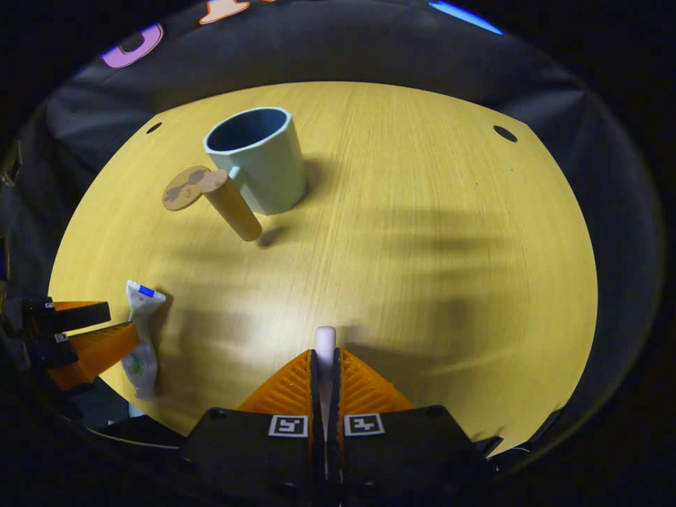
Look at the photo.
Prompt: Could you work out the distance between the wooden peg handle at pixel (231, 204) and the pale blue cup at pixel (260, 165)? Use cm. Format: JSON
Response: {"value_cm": 4.2}

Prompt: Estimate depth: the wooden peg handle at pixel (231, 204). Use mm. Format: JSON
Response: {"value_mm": 138}

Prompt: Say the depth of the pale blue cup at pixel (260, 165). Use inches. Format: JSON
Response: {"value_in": 6.0}

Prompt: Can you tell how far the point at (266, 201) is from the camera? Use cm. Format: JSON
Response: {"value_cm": 19.7}

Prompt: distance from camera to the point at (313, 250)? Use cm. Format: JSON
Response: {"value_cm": 20.6}

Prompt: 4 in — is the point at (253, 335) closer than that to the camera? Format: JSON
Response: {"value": false}

